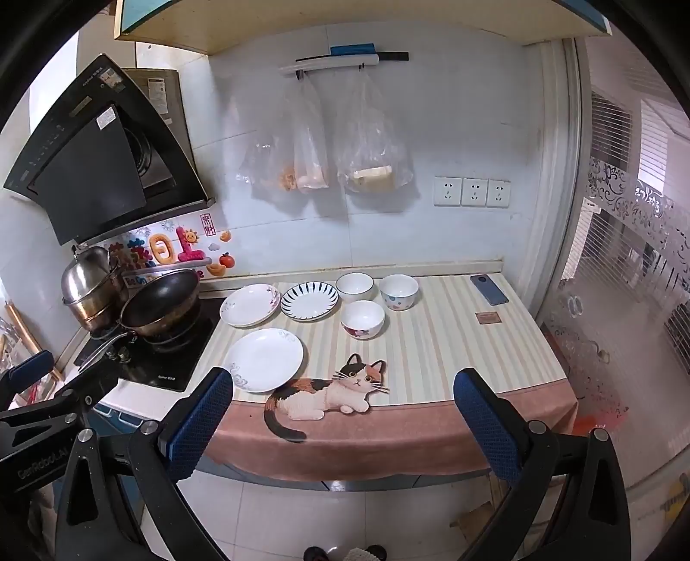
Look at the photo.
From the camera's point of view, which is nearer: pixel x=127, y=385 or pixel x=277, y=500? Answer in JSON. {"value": "pixel x=127, y=385"}
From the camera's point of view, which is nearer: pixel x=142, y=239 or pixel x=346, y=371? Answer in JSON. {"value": "pixel x=346, y=371"}
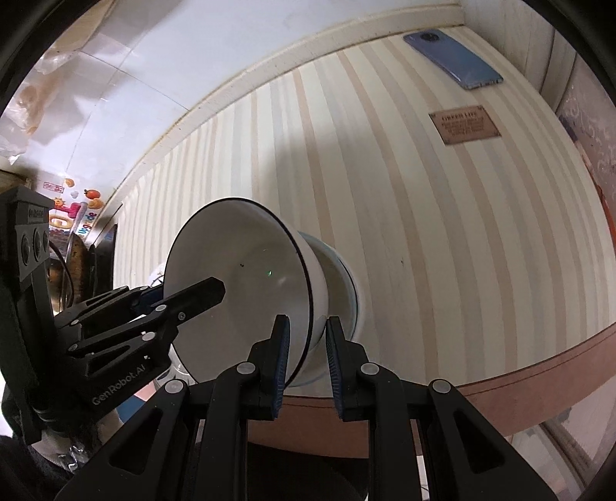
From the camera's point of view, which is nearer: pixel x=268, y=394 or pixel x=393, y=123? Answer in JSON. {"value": "pixel x=268, y=394"}
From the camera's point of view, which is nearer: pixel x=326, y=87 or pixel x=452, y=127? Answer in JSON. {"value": "pixel x=452, y=127"}
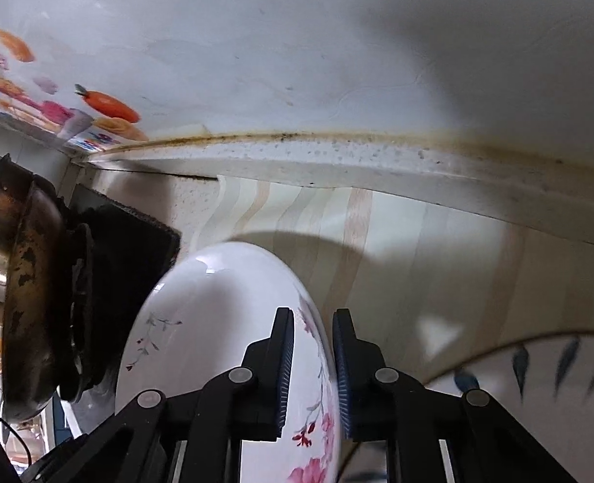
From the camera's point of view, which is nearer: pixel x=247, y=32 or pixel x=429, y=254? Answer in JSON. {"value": "pixel x=247, y=32"}
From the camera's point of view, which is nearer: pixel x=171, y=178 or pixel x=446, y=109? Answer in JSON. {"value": "pixel x=446, y=109"}
